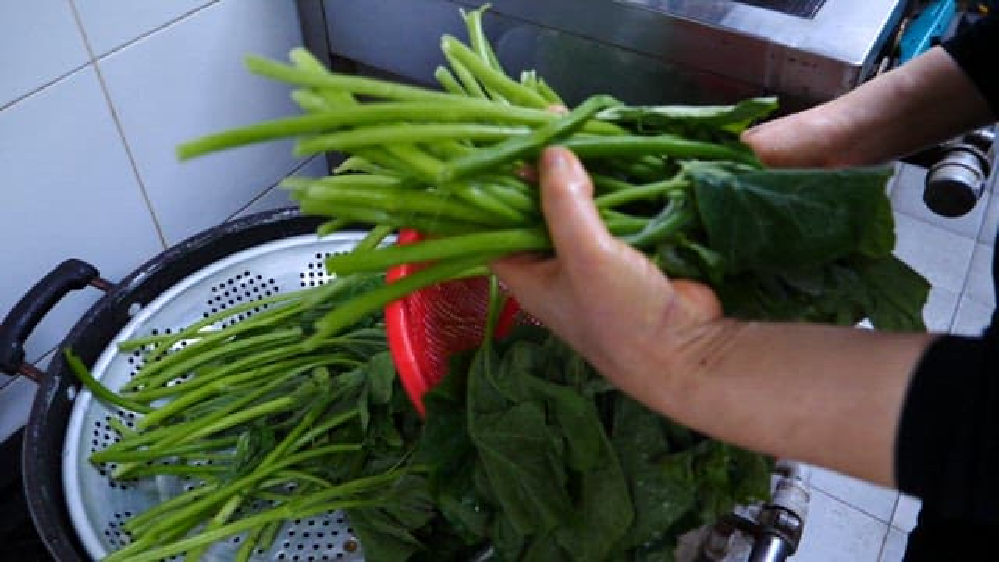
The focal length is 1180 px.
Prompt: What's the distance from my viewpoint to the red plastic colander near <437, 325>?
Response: Around 37.9 in.

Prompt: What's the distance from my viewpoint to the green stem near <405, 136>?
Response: Around 28.6 in.

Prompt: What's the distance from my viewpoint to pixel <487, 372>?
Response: Around 32.8 in.

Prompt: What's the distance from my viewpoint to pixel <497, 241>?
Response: Around 28.8 in.

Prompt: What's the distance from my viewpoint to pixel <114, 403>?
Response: Around 39.6 in.

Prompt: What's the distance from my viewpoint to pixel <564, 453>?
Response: Around 32.1 in.

